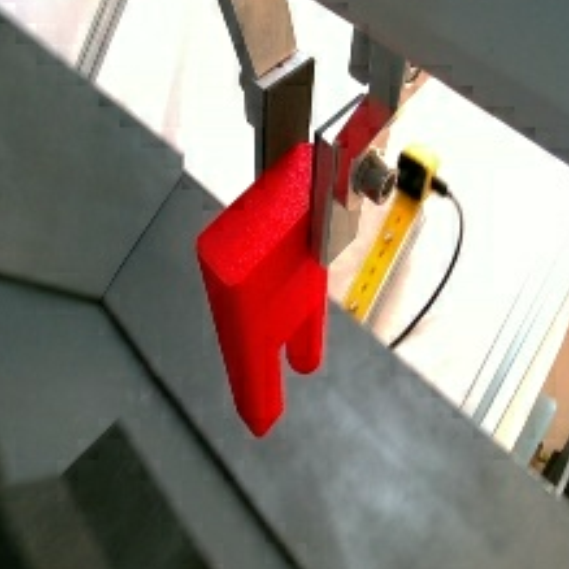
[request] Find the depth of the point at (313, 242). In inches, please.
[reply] Looks like 5.9 in.
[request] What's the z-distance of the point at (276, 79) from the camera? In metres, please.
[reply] 0.130 m, roughly.
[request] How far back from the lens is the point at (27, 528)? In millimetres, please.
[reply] The point at (27, 528) sits about 200 mm away.
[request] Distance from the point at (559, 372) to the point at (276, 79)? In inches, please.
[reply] Looks like 155.0 in.
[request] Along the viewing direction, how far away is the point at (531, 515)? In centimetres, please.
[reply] 34.8 cm, roughly.
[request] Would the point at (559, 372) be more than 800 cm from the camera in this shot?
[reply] no
